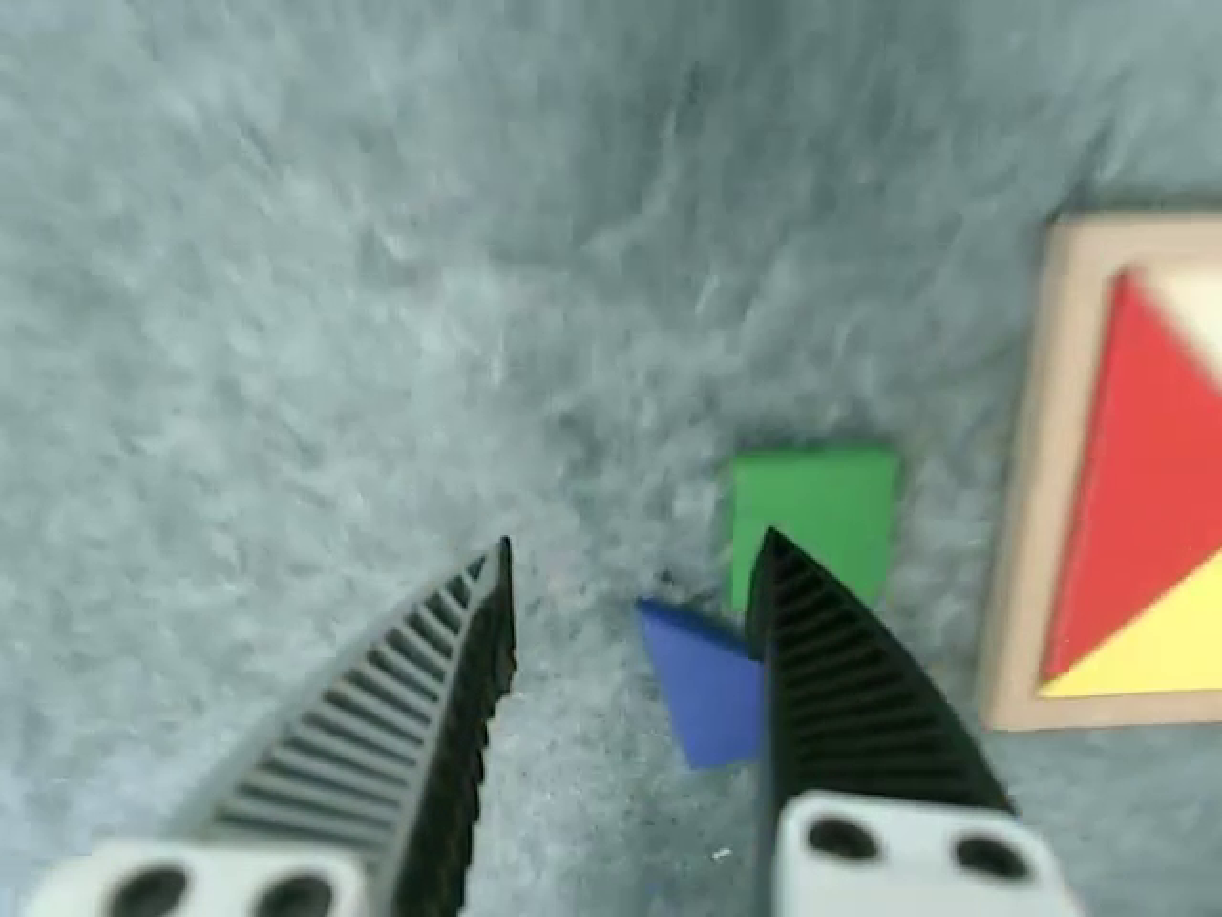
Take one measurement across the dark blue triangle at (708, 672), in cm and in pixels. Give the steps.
Physical size: about 4.0 cm
Edges: (687, 608), (738, 762)
Apparent size = sqrt((738 - 687)^2 + (762 - 608)^2) = 162 px
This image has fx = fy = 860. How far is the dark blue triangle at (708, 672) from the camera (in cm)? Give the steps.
Depth = focal length * physical size / apparent size = 860 * 4.0 / 162 = 21.2 cm
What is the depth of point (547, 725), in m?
0.214
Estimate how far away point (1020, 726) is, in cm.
20.9
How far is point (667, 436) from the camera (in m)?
0.189
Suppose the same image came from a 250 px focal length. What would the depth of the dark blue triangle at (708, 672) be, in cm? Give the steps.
Depth = focal length * physical size / apparent size = 250 * 4.0 / 162 = 6.2 cm
